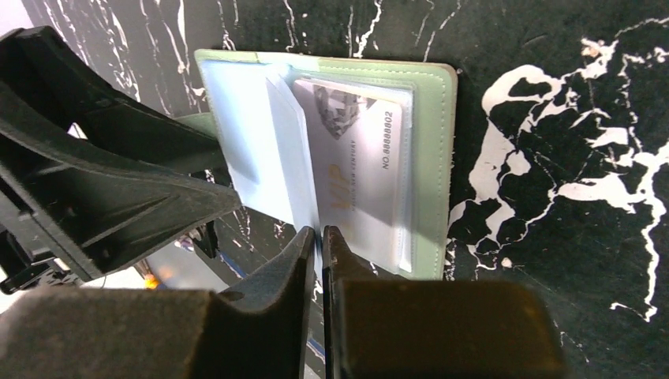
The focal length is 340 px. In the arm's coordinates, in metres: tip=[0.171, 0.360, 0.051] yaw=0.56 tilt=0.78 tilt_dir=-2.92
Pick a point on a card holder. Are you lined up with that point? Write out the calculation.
Card holder: pixel (249, 78)
Spot straight below the gripper: (352, 207)
Gap right in the picture ≈ -0.070 m
Gap up in the picture ≈ 0.046 m
Picture right, in the arm's axes = (cos(yaw), sin(yaw)) = (cos(0.56), sin(0.56)) = (0.847, 0.531)
Picture up, in the arm's axes = (-sin(yaw), cos(yaw)) = (-0.531, 0.847)
Move = gap right · picture right + gap up · picture up = -0.070 · (0.847, 0.531) + 0.046 · (-0.531, 0.847) = (-0.084, 0.002) m
Goal = tip + move = (0.171, 0.360) + (-0.084, 0.002) = (0.087, 0.362) m
Distance to move = √((-0.084)² + 0.002²) = 0.084 m
Lined up (within 0.02 m)? 0.084 ≥ 0.02, so no
